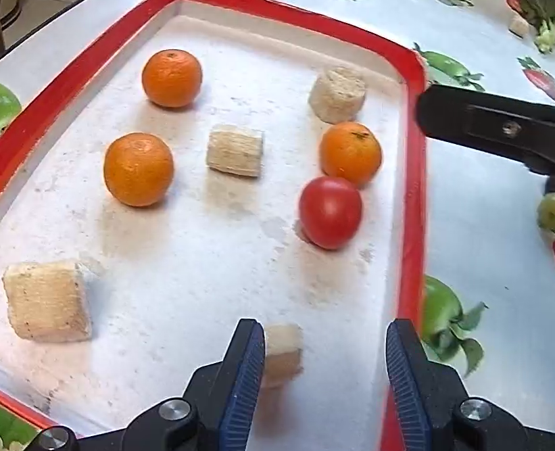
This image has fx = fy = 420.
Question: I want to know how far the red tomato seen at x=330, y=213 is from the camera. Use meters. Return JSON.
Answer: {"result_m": 0.187}

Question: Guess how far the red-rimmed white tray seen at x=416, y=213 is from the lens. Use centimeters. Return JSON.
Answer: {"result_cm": 20.0}

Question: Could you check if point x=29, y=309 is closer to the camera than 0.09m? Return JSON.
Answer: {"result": false}

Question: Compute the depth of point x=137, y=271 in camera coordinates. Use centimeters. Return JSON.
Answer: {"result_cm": 17.7}

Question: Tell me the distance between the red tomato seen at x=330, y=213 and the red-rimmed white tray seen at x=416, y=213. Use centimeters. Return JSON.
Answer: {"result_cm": 4.7}

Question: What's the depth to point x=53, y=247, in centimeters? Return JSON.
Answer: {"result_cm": 17.4}

